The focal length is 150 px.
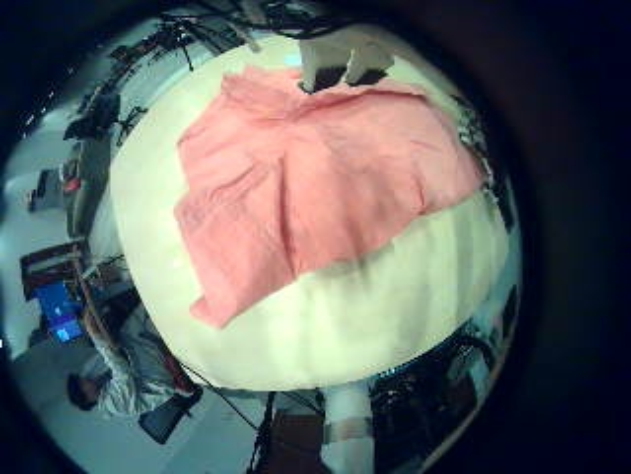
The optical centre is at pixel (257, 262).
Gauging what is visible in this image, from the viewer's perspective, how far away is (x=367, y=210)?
0.358 feet

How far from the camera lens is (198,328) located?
11.06 inches

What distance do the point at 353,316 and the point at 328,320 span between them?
0.124 feet

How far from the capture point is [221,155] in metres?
0.154

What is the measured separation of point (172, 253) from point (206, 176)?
0.167 metres

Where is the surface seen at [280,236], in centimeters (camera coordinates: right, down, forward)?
(2.0, -2.3, 12.4)

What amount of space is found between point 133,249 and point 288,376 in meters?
0.459

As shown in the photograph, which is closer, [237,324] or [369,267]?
[369,267]

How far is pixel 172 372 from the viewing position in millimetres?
843

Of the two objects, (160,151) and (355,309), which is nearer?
(355,309)

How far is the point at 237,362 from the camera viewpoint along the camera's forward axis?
0.887 ft

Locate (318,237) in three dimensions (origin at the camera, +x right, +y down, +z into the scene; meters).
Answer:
(0.059, -0.024, 0.137)

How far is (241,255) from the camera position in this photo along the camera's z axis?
11.5cm

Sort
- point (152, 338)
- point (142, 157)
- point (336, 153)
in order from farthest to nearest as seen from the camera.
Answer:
point (152, 338) > point (142, 157) > point (336, 153)

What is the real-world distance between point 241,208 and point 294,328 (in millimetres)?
189

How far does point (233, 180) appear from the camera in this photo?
0.119 metres

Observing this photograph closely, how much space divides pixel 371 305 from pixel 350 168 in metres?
0.175

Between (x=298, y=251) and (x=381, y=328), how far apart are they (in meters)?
0.183

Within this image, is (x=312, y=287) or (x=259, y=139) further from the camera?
(x=312, y=287)

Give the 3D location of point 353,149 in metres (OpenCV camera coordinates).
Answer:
(0.101, -0.119, 0.111)

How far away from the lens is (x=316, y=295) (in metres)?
0.191

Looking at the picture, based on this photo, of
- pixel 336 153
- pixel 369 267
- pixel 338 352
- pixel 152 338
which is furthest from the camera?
pixel 152 338

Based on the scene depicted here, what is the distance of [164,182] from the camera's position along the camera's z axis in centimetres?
22.8
